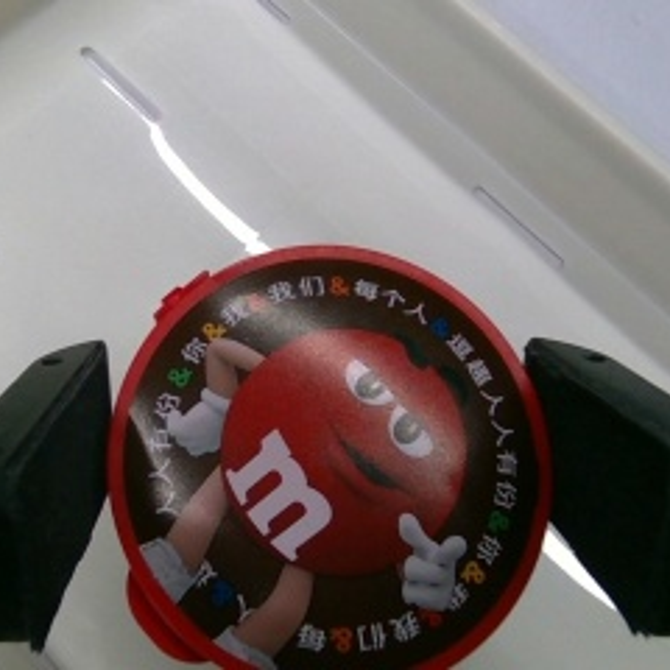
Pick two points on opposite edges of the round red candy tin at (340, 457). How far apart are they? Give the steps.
True size ≈ 5.5 cm
Edge pixels: (110, 457), (545, 457)
Size in the image = 545 - 110 = 435 px
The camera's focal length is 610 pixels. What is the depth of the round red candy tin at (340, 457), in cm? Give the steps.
Distance from the camera = focal length × true size / size in the image = 610 × 5.5 / 435 = 7.7 cm
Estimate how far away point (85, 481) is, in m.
0.079
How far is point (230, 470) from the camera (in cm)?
8.1
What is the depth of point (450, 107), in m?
0.183
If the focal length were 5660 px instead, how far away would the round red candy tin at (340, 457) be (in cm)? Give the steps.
Distance from the camera = focal length × true size / size in the image = 5660 × 5.5 / 435 = 71.6 cm
